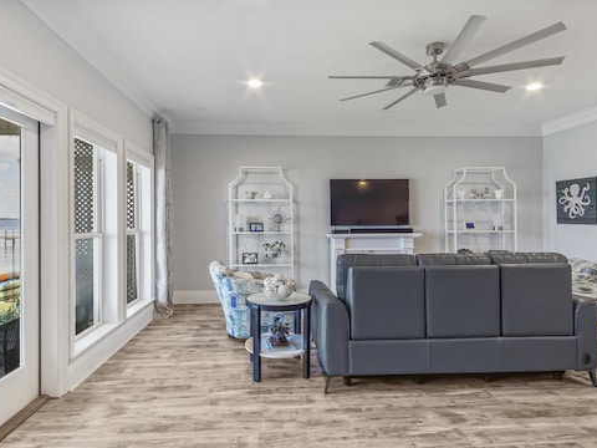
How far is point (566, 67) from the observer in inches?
151

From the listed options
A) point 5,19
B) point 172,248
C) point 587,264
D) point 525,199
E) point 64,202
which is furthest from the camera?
point 525,199

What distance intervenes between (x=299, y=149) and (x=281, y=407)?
4.24m

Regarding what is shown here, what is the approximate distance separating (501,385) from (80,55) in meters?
4.29

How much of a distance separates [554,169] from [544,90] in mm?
2192

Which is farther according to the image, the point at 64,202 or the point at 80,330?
the point at 80,330

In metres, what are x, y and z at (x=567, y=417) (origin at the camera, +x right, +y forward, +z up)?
(1.75, 2.54, -1.26)

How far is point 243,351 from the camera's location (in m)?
3.77

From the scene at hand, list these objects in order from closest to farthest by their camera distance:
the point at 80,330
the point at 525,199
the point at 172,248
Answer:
the point at 80,330 → the point at 172,248 → the point at 525,199

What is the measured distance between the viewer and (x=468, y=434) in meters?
2.32

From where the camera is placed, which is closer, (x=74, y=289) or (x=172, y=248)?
(x=74, y=289)

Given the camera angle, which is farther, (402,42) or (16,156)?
(402,42)

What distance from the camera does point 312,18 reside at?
9.11 ft

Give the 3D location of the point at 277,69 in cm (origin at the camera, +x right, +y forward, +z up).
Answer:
(-21, 371, 152)

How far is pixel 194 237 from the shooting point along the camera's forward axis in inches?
233

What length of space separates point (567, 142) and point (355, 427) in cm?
568

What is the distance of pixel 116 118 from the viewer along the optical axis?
383 cm

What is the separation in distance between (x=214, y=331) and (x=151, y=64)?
2.94 meters

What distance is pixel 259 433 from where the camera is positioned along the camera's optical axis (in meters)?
2.30

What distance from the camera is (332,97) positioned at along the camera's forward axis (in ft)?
15.2

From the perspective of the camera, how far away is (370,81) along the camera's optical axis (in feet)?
13.6

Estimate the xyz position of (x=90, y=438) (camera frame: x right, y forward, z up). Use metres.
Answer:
(-1.25, 2.22, -1.28)

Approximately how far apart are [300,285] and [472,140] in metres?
3.71
